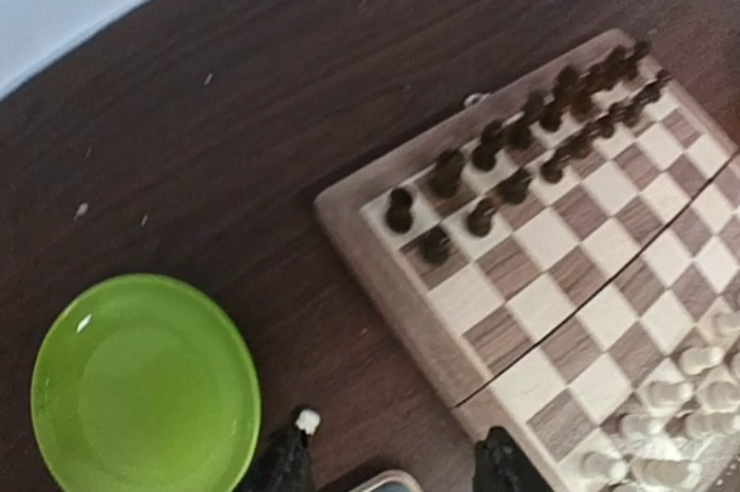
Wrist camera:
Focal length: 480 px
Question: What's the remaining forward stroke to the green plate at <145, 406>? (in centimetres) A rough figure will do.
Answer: 10

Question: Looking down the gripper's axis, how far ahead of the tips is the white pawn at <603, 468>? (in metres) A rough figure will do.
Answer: 0.07

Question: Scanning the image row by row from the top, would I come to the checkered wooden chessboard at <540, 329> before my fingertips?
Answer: yep

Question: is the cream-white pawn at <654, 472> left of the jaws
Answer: nope

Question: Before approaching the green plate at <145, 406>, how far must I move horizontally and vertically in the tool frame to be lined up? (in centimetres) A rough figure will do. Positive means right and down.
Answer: [-14, 12]

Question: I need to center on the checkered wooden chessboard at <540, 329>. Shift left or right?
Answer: right

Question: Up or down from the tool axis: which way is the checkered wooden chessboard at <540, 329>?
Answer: down

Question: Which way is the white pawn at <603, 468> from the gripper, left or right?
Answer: right

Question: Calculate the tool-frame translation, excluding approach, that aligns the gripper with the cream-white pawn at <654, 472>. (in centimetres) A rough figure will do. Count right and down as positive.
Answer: [14, 13]

